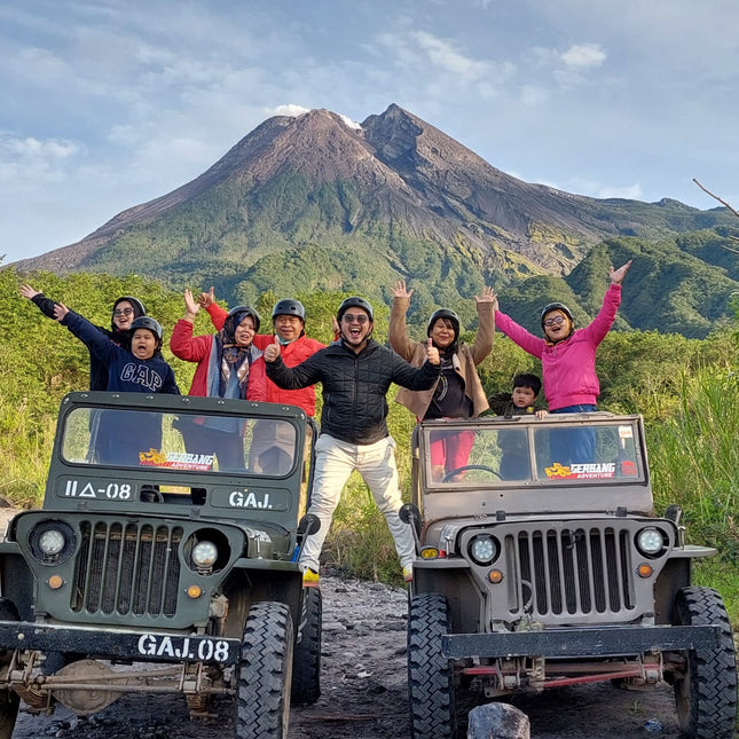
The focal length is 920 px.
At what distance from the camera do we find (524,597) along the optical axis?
15.1ft

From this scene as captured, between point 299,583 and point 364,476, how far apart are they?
6.27 feet

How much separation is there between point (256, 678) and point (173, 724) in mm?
1418

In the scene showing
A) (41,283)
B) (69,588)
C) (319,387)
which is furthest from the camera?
(319,387)

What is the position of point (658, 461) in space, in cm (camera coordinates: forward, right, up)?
(918, 288, -91)

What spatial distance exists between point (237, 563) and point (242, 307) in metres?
2.87

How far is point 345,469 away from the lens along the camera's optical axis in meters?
6.37

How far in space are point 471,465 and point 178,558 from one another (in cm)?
222

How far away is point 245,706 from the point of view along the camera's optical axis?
392 centimetres

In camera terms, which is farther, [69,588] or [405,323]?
[405,323]

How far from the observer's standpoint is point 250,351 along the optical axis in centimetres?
678

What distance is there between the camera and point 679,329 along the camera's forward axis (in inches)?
2788

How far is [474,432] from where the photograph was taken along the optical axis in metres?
5.88

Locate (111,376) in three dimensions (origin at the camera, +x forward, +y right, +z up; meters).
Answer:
(6.52, -1.83, -0.05)

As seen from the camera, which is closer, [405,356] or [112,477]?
[112,477]

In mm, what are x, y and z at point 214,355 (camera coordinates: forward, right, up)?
(6742, -1133, 101)

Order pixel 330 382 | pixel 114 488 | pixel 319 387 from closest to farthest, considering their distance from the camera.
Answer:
1. pixel 114 488
2. pixel 330 382
3. pixel 319 387

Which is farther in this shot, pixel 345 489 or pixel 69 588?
pixel 345 489

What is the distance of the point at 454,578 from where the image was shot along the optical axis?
498cm

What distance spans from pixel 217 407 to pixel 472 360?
7.46ft

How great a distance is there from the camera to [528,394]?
649 cm

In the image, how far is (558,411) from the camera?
6.79 metres

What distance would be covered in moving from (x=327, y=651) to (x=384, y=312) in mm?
34330
